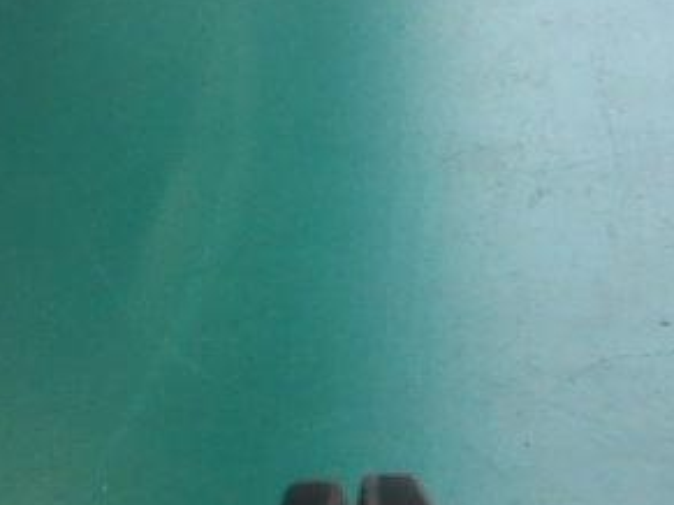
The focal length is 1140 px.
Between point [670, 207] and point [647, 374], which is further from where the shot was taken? point [670, 207]
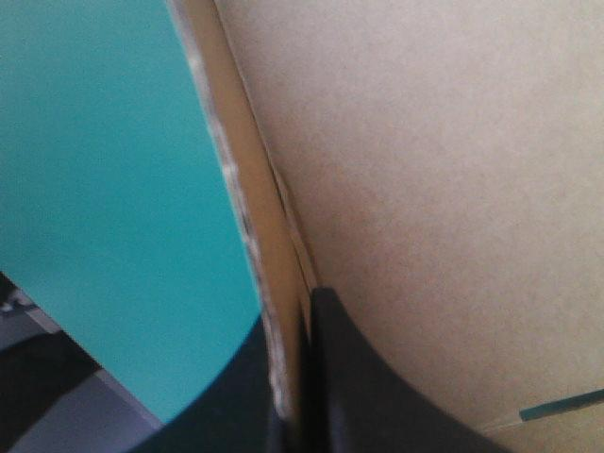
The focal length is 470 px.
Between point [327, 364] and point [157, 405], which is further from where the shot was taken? point [157, 405]
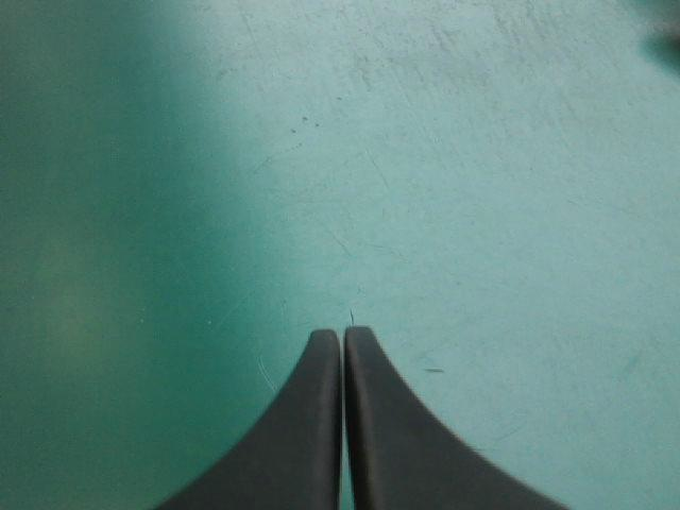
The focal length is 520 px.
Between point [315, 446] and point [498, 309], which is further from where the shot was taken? point [498, 309]
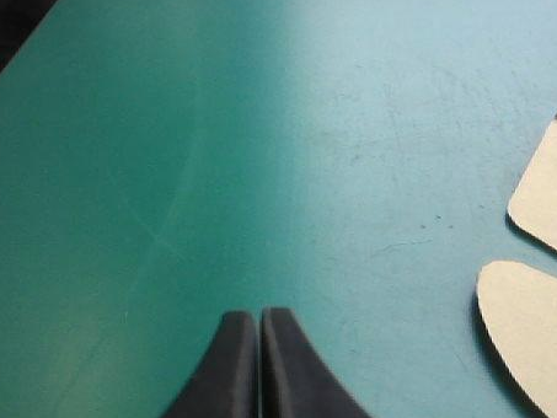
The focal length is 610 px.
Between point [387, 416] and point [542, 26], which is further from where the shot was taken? point [542, 26]
